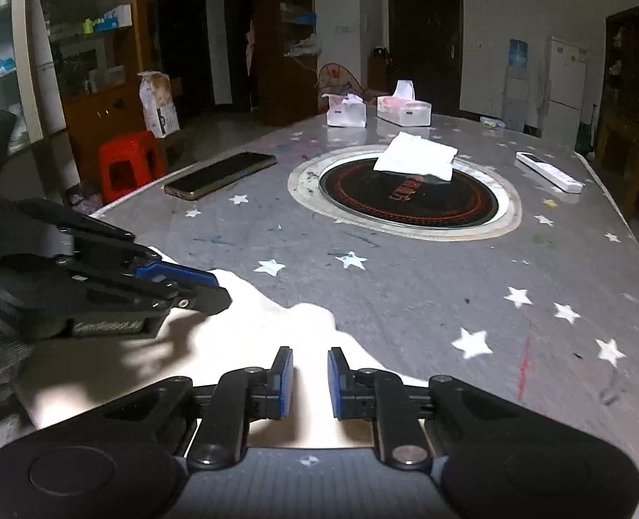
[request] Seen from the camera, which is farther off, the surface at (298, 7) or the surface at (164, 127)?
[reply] That's the surface at (298, 7).
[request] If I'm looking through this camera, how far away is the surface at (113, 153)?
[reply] 163 cm.
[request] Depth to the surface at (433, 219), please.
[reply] Its depth is about 36 cm.
